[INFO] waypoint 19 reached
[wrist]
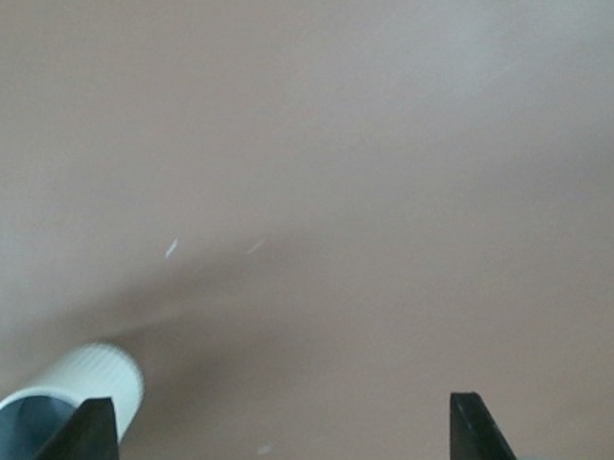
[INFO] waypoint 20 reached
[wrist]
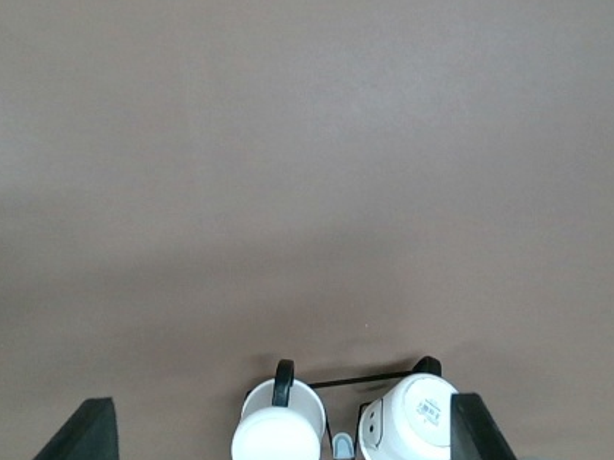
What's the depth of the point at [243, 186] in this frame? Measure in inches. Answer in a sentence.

The point at [243, 186] has a depth from the camera of 26.6 in.

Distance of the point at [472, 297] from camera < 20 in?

No

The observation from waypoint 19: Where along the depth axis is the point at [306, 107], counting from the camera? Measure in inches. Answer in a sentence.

Looking through the camera, the point at [306, 107] is about 17.2 in away.

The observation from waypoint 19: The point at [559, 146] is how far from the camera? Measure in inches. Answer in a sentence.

The point at [559, 146] has a depth from the camera of 17.4 in.

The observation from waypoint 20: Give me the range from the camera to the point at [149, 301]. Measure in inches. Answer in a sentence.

Seen from the camera, the point at [149, 301] lies at a depth of 27.6 in.

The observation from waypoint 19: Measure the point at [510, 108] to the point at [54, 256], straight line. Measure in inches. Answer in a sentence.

The estimated distance from the point at [54, 256] to the point at [510, 108] is 14.9 in.

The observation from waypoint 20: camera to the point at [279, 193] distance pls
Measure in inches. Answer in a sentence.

The distance from the camera to the point at [279, 193] is 26.5 in.

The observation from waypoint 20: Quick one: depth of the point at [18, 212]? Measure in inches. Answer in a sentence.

The distance between the lens and the point at [18, 212] is 27.1 in.

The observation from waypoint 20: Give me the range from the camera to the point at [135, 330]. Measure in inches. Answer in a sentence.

The point at [135, 330] lies at roughly 27.8 in from the camera.

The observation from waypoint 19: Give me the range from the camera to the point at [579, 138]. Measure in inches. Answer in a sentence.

The camera sees the point at [579, 138] at a depth of 17.3 in.

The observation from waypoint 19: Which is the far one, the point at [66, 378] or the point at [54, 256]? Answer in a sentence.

Ranking the point at [66, 378] and the point at [54, 256] by depth, the farther comes out as the point at [54, 256].

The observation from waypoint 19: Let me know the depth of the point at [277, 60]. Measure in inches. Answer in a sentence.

The estimated depth of the point at [277, 60] from the camera is 17.0 in.

